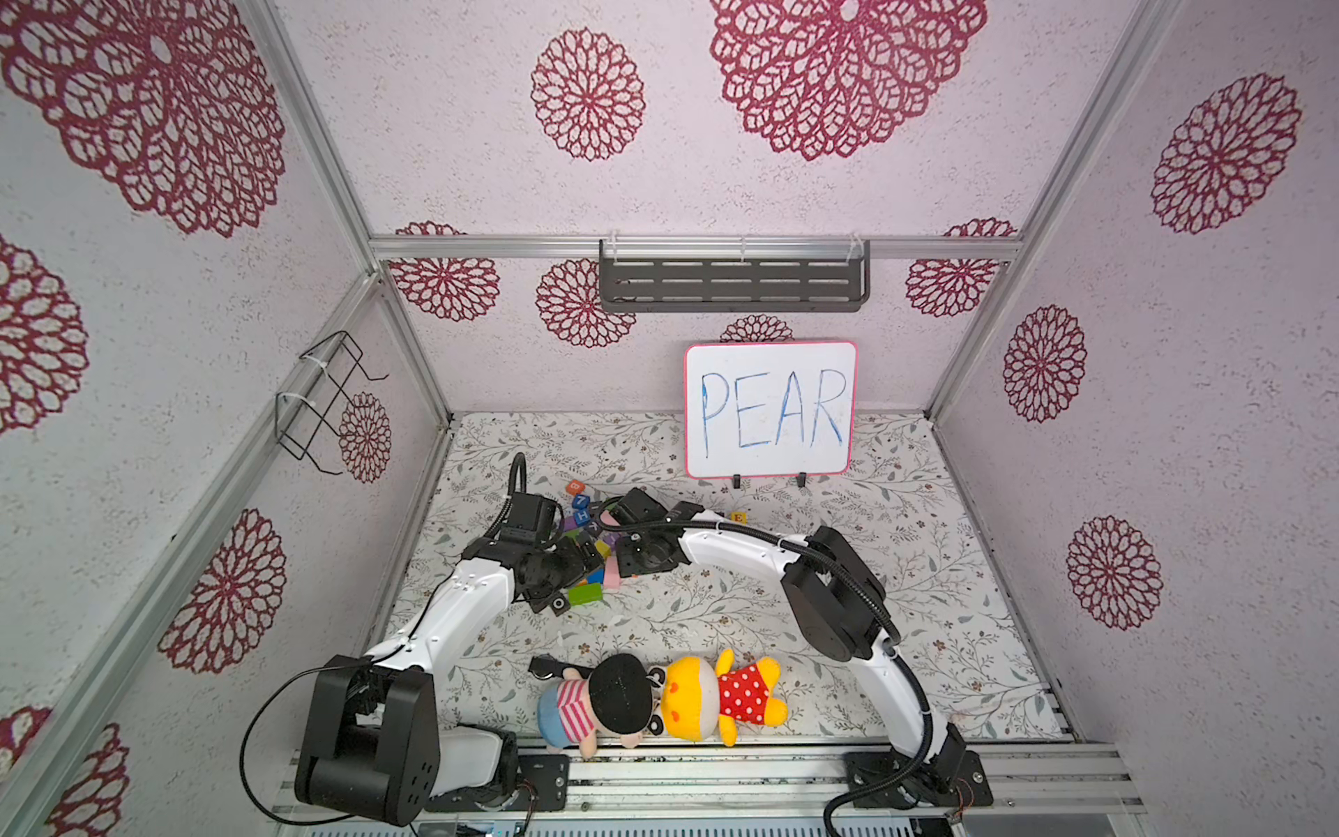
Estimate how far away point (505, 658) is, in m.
0.87
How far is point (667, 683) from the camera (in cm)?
78.8
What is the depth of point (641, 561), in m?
0.84
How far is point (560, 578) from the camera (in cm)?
76.7
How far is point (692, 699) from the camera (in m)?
0.76
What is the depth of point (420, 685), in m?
0.42
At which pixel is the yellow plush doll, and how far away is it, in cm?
(698, 699), 76.3 cm
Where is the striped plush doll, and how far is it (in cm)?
(614, 700), 74.3 cm
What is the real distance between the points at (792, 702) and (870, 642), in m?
0.30
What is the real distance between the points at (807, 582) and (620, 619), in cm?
45.3
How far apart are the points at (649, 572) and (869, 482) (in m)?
0.54
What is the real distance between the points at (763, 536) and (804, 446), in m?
0.49
